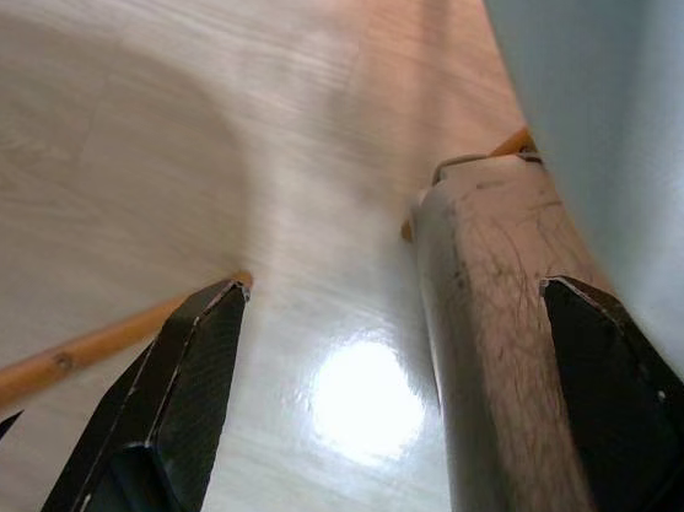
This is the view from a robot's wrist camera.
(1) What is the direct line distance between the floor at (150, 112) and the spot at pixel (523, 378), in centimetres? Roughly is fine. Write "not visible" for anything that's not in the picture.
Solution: 54
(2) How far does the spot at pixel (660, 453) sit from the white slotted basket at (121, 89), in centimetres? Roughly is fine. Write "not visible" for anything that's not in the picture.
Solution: not visible
